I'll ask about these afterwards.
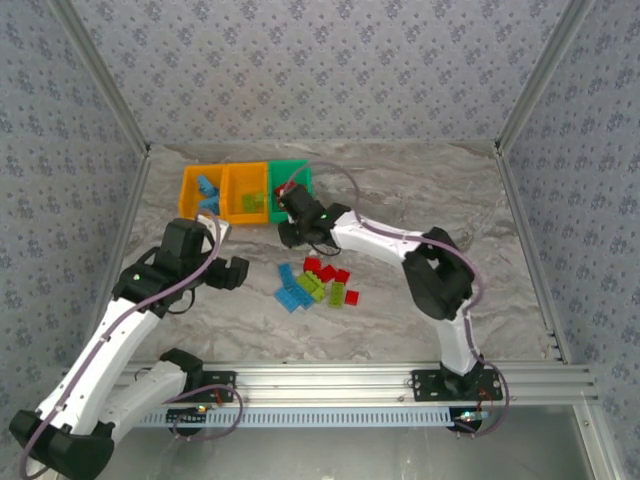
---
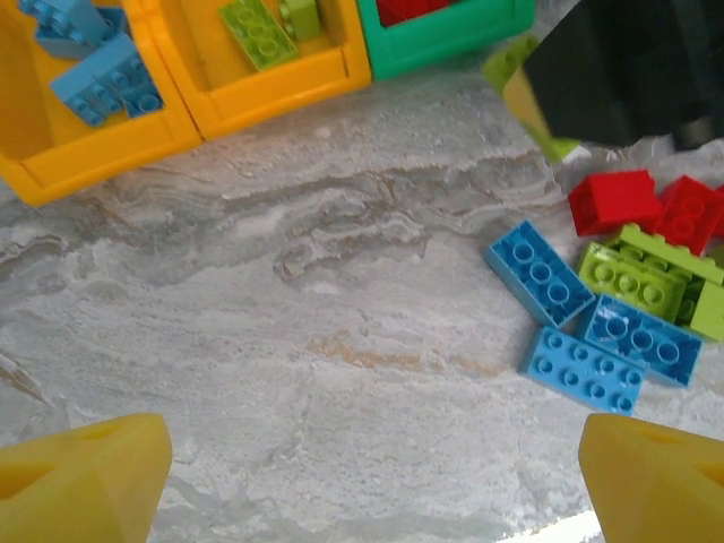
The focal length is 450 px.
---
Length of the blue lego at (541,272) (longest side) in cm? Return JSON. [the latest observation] {"result_cm": 6.5}
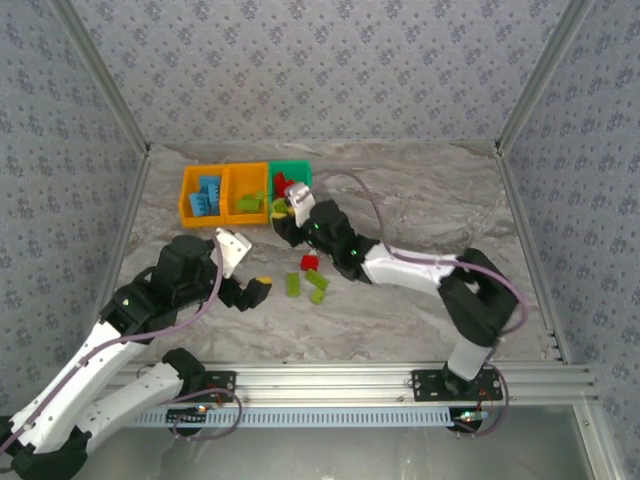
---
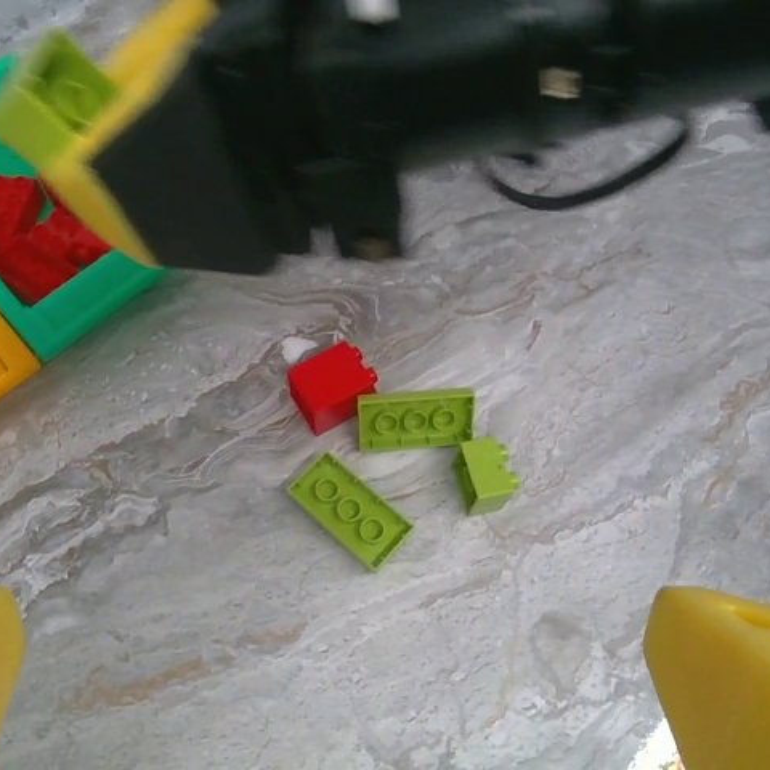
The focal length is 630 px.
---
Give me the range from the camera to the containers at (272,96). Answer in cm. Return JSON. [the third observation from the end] {"result_cm": 28.9}
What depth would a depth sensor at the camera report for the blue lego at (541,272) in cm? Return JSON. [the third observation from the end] {"result_cm": 27.7}
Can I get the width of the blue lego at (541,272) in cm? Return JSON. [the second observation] {"result_cm": 3.6}
